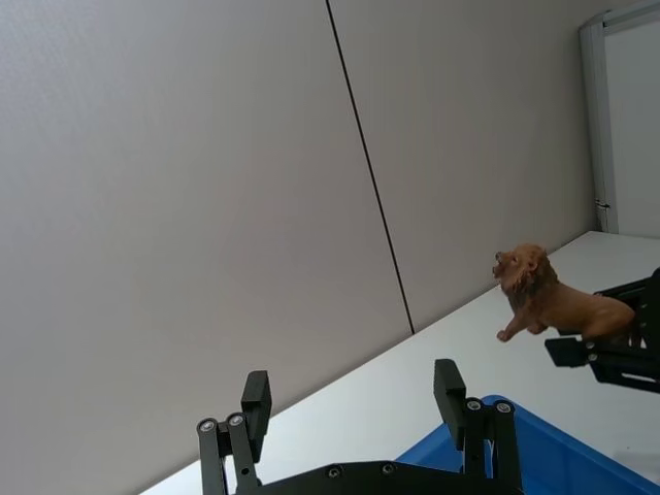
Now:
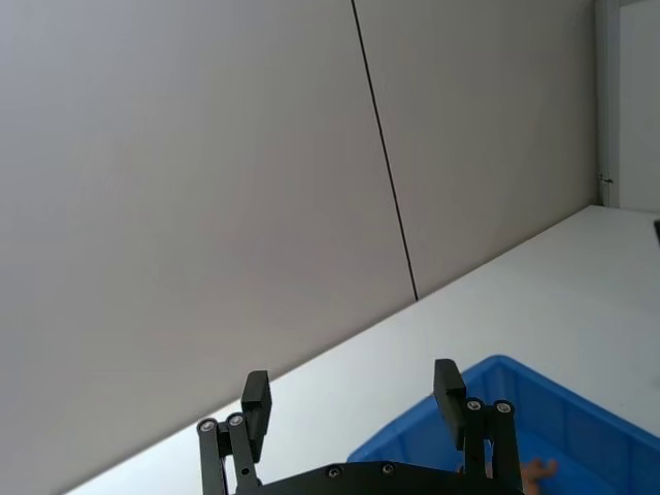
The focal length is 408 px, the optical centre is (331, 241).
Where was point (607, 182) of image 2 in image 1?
[605, 207]
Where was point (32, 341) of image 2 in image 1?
[14, 386]
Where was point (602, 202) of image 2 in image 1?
[601, 228]
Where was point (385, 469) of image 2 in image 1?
on the gripper
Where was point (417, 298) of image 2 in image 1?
[413, 331]
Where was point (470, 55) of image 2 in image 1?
[459, 87]
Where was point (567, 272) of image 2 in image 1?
hidden
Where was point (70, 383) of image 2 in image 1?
[54, 428]
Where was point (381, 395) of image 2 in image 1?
[375, 436]
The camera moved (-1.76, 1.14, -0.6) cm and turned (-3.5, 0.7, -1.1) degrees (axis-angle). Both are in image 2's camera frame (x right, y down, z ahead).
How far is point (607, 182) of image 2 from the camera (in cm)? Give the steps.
In image 1: (605, 207)
Lens distortion: small
With the camera's turn undone = (605, 207) rotated by (3.5, -0.7, 1.1) degrees = (600, 187)
Parallax in x = 600 - 607 = -7 px, too small to triangulate
Depth by eye ≈ 73.5 cm
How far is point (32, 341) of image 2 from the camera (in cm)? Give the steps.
In image 1: (14, 386)
Lens distortion: small
With the camera's turn undone = (14, 386) rotated by (3.5, -0.7, 1.1) degrees = (10, 354)
Parallax in x = 10 - 32 = -22 px
Pixels from centre = 10 - 331 = -321 px
Depth = (focal length · move right - pixels from centre · move ahead) / parallax = (408 · (-1.76) - (-321) · (-0.6)) / (-22) = (-718.08 - 192.6) / (-22) = -910.68 / (-22) = 41.4 cm
